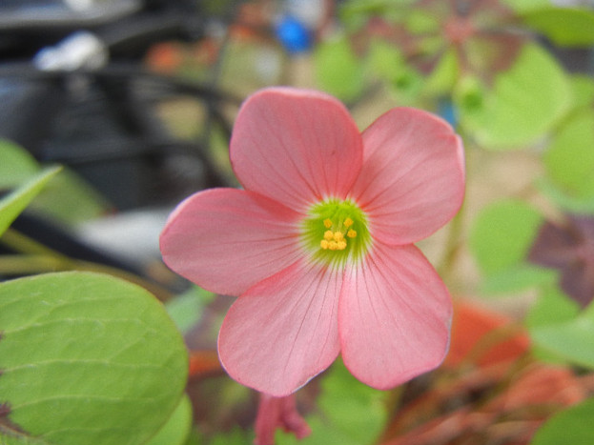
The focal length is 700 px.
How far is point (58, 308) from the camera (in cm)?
6.1
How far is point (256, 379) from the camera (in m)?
0.062
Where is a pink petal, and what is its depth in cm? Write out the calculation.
Pixel: (394, 316)
Edge pixels: (386, 387), (399, 248)
Span in the image = sqrt((399 - 386)**2 + (387 - 248)**2) = 140 px
True span ~ 1.2 cm
Distance from the camera = focal length * true span / span in the image = 700 * 1.2 / 140 = 6.0 cm
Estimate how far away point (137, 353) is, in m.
0.061
